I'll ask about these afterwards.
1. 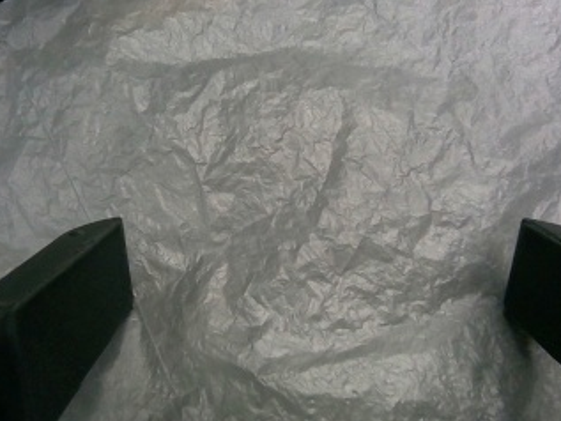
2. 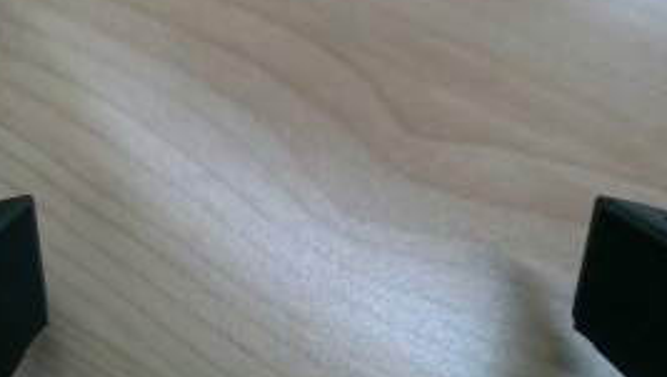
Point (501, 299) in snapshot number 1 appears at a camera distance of 9.5 cm.
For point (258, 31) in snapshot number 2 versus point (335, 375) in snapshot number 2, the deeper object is point (258, 31) in snapshot number 2.
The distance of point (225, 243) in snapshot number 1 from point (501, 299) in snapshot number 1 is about 7.2 cm.
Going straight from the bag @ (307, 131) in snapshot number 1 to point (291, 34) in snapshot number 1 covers 4.4 cm.
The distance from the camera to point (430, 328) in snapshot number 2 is 11.1 cm.
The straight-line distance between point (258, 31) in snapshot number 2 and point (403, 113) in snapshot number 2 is 4.3 cm.
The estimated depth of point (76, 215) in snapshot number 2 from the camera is 11.5 cm.
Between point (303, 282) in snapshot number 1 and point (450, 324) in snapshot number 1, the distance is 3.8 cm.
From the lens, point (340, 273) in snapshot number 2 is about 11.4 cm away.
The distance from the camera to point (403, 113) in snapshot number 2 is 13.0 cm.
